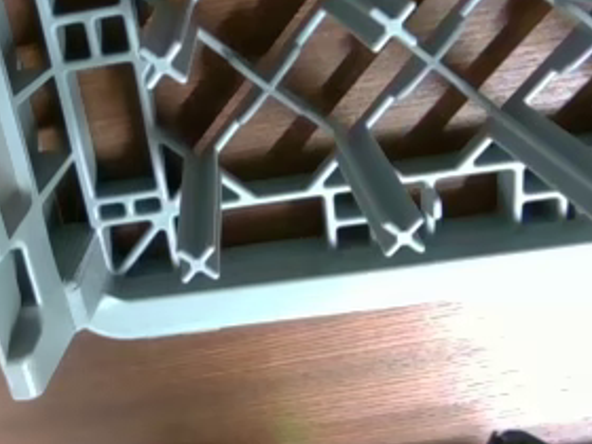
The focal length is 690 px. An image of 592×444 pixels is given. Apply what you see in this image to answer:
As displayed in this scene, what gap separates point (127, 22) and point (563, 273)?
17.8cm

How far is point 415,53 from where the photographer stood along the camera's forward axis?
24.9 centimetres

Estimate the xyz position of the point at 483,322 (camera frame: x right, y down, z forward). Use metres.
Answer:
(0.077, 0.043, 0.314)

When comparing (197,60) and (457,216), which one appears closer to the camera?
(197,60)

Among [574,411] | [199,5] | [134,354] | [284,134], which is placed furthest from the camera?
[574,411]

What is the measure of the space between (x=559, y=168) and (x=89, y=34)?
15.2 cm

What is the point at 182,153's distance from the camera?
24.8cm

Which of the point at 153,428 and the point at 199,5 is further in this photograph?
the point at 153,428

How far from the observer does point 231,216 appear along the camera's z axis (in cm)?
27.6

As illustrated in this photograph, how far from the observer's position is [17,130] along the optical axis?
190 mm

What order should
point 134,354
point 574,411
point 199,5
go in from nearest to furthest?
point 199,5
point 134,354
point 574,411

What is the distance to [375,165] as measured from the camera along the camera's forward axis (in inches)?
8.64

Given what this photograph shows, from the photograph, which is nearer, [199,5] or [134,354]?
[199,5]

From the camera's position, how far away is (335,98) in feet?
0.864

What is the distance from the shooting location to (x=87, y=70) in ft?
0.807

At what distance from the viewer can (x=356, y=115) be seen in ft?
0.873

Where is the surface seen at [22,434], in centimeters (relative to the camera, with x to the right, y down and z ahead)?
(-13.2, 10.4, 31.7)

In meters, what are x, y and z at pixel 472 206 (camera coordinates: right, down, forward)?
(0.066, -0.006, 0.283)

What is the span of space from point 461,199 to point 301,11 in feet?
0.314

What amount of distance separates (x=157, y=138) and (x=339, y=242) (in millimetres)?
80

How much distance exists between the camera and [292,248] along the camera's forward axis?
0.274m

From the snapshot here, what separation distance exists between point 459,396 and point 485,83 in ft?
0.471

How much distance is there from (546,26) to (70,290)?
7.45 inches
